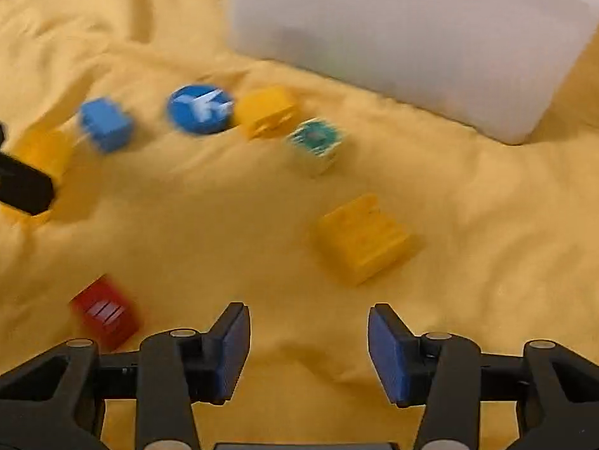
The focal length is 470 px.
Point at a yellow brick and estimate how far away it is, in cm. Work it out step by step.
Pixel: (359, 236)
Edge pixels: (345, 204), (382, 270)
Span in pixels = √((382 - 345)² + (270 - 204)²) = 76 px
Physical span ≈ 3.6 cm
Depth = focal length × physical span / span in pixels = 470 × 3.6 / 76 = 22.3 cm
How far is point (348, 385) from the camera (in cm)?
18.2
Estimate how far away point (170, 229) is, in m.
0.225
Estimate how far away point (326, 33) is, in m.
0.304
